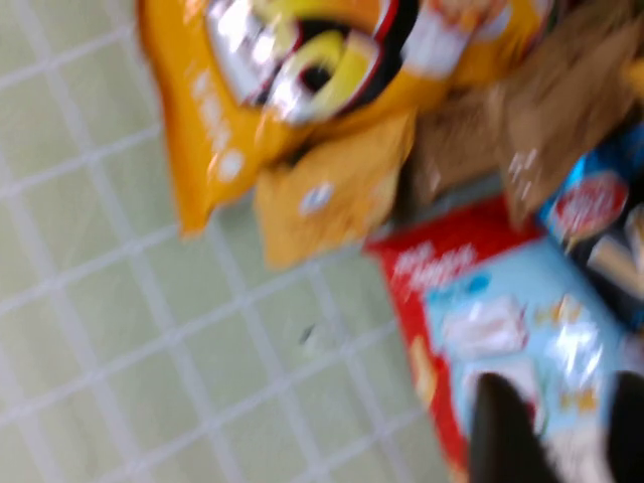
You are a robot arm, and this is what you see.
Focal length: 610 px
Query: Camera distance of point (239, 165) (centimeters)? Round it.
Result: about 29 cm
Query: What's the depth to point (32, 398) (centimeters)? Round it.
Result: about 31 cm
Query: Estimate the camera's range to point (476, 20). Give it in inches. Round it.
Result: about 11 in
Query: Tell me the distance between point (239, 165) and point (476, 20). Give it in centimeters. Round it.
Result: about 12 cm
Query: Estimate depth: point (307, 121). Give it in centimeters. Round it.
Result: about 28 cm
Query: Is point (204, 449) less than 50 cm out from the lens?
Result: yes
